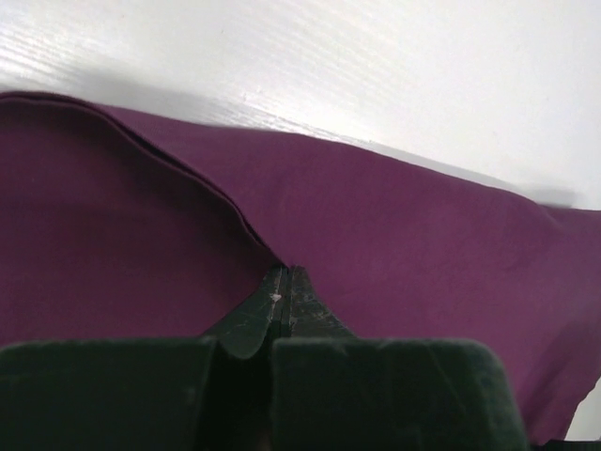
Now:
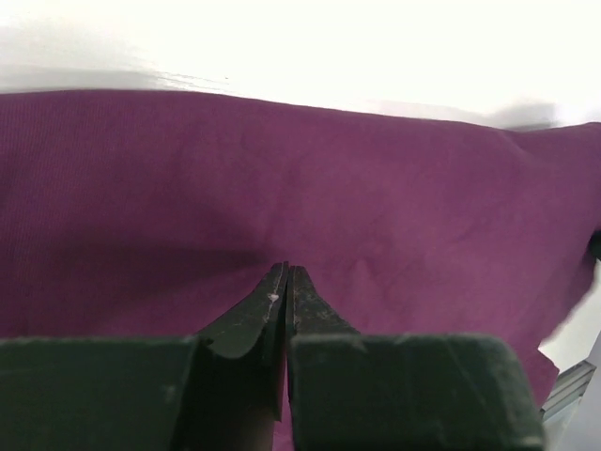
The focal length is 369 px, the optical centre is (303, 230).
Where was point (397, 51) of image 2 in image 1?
[472, 141]
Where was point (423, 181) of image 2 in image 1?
[485, 229]
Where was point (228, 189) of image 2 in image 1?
[371, 211]
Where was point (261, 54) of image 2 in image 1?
[396, 132]
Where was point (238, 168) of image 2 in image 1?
[379, 199]
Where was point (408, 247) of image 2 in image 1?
[472, 273]
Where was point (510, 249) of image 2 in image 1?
[540, 293]
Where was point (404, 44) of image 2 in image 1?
[477, 138]
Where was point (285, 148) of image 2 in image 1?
[406, 192]
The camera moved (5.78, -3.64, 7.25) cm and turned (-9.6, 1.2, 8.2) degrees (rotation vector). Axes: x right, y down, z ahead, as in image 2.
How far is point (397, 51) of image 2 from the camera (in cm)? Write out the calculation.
Match in image 1: (472, 141)
Lens distortion: small
With the camera's turn undone = (472, 141) rotated by (9.6, -1.2, -8.2) degrees = (453, 49)
Disparity in x = 453 - 397 = 56 px
Pixels from centre = 453 - 303 = 150 px
Depth = (focal length * move right - pixels from centre * move ahead) / disparity = (369 * 5.78 - 150 * 7.25) / 56 = (2132.82 - 1087.5) / 56 = 1045.32 / 56 = 18.7 cm
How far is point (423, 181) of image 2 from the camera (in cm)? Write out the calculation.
Match in image 1: (485, 229)
Lens distortion: small
With the camera's turn undone = (485, 229) rotated by (9.6, -1.2, -8.2) degrees = (473, 141)
Disparity in x = 473 - 423 = 50 px
Pixels from centre = 473 - 303 = 170 px
Depth = (focal length * move right - pixels from centre * move ahead) / disparity = (369 * 5.78 - 170 * 7.25) / 50 = (2132.82 - 1232.5) / 50 = 900.32 / 50 = 18.0 cm
